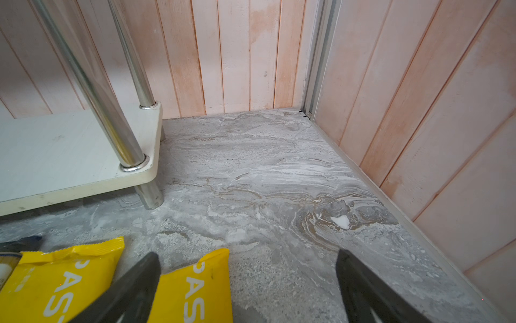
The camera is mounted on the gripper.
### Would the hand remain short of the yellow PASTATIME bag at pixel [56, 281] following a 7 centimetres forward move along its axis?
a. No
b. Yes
a

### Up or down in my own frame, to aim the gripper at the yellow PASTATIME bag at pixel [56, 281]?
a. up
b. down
b

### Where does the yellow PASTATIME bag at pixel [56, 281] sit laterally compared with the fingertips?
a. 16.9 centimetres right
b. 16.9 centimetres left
b

